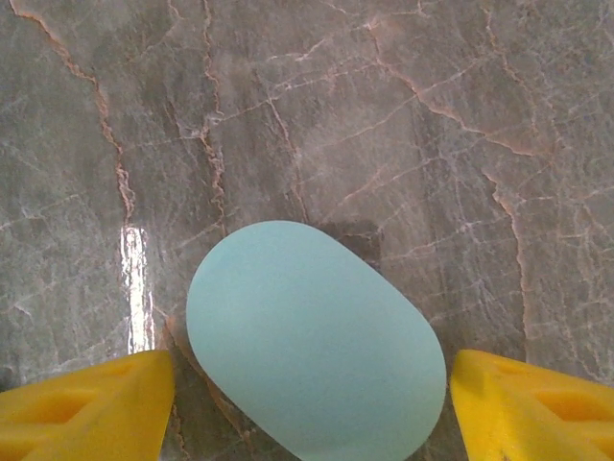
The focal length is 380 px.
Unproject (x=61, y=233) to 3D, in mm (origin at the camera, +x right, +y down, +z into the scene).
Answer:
(-72, 2, 107)

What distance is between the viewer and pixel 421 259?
0.10m

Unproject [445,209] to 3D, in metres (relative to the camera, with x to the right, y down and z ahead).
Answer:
(0.037, -0.005, 0.103)

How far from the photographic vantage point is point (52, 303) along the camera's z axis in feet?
0.35

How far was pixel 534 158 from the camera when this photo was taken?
0.10 metres

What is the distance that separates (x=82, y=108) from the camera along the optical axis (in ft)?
0.36

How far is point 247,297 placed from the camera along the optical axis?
7.8cm

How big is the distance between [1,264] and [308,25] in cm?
11.3

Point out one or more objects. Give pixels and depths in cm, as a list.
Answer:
- light blue case (312, 336): 7.7 cm

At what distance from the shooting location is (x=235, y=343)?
7.8 centimetres

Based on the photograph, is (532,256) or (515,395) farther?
(532,256)

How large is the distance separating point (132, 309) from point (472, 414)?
9.0 cm

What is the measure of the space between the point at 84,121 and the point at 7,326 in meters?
0.06

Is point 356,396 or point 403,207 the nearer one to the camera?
point 356,396

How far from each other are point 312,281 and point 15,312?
0.09 metres

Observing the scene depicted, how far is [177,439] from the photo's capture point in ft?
0.33

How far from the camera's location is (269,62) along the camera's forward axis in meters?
0.11
